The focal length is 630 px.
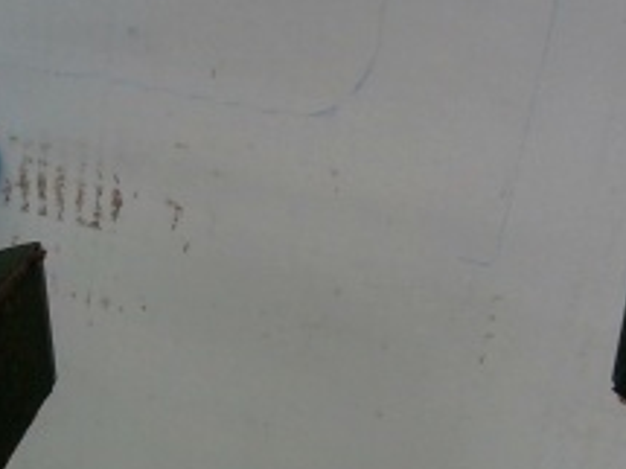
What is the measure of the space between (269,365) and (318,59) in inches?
5.64

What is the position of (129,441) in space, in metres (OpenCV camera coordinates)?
(-0.096, 0.108, 0.324)

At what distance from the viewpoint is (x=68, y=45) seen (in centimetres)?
29.4

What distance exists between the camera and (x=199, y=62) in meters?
0.285

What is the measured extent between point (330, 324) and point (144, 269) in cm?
9.5

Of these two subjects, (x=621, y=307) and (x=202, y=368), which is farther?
(x=202, y=368)

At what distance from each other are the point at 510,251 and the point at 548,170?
3.7 cm

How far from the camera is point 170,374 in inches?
12.33

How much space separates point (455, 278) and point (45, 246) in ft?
0.663

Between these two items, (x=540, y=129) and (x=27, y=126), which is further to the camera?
(x=27, y=126)

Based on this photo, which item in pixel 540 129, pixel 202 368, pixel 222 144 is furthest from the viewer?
pixel 202 368

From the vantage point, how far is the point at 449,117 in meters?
0.270

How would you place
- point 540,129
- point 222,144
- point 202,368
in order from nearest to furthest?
point 540,129
point 222,144
point 202,368

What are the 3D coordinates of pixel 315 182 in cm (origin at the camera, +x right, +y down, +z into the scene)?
(0.1, -2.3, 28.5)

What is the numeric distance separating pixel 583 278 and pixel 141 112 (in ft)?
0.687

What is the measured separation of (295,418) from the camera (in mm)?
305

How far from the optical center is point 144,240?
30.4 centimetres

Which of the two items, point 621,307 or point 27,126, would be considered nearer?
point 621,307

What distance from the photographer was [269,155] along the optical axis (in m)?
0.287

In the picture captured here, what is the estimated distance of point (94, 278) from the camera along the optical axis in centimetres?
31.2

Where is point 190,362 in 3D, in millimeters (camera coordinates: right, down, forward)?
(-61, 64, 310)

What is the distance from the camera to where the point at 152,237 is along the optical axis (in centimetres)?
30.3

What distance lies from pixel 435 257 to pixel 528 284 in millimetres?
40
